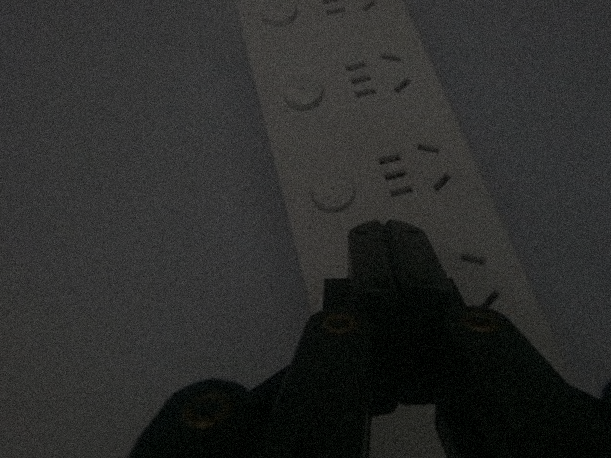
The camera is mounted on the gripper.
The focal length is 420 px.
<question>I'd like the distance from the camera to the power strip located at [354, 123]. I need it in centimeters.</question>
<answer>about 15 centimetres</answer>
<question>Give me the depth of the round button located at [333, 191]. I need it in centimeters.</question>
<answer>about 14 centimetres</answer>
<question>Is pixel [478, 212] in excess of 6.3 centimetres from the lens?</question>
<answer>yes</answer>
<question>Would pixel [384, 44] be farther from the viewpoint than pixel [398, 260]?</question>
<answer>yes</answer>
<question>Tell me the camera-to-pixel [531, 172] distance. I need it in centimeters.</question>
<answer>about 17 centimetres</answer>
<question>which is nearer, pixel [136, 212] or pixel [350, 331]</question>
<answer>pixel [350, 331]</answer>
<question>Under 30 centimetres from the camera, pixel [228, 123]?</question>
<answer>yes</answer>
